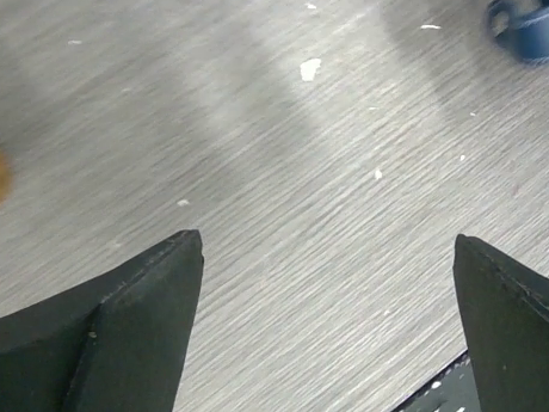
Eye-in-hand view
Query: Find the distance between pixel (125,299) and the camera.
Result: 4in
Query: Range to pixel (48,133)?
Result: 9in
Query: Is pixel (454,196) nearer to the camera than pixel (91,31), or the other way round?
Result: Pixel (91,31)
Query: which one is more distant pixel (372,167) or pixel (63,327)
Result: Pixel (372,167)
